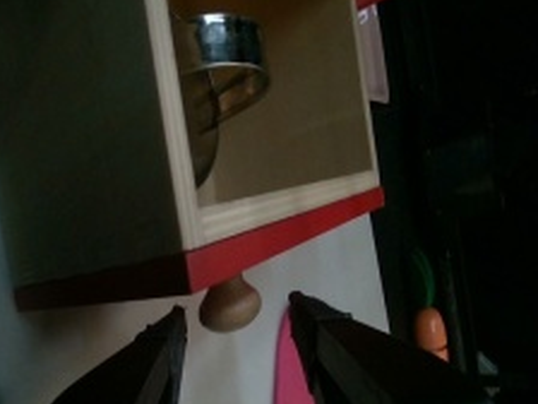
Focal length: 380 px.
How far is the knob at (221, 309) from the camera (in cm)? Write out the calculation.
True size ≈ 2.1 cm
Opposite edges: (199, 321), (257, 291)
Apparent size = √((257 − 199)² + (321 − 291)²) = 65 px
Distance from the camera = focal length × true size ÷ apparent size = 380 × 2.1 ÷ 65 = 12.3 cm
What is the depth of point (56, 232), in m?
0.09
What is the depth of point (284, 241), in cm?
8.5
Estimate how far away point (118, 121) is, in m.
0.07
